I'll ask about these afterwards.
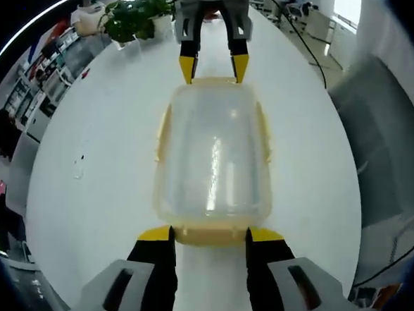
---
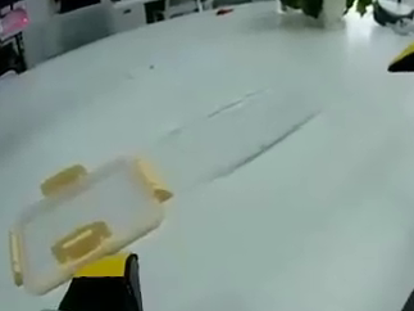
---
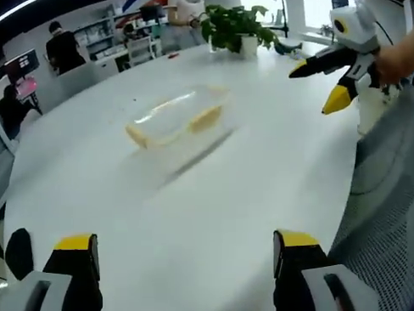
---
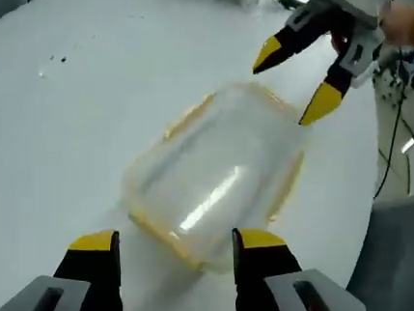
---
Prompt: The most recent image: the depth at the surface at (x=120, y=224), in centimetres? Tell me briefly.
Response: Estimated at 18.4 centimetres.

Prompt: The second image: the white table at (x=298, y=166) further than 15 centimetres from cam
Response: Yes

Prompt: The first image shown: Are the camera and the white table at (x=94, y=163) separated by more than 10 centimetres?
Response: Yes

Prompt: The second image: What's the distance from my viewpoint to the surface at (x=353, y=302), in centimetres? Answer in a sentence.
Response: I'd say 15.4 centimetres.

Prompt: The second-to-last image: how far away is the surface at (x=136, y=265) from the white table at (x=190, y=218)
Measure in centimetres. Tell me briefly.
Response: Approximately 8.8 centimetres.

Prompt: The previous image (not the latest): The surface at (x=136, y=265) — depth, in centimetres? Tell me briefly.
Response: 16.6 centimetres.

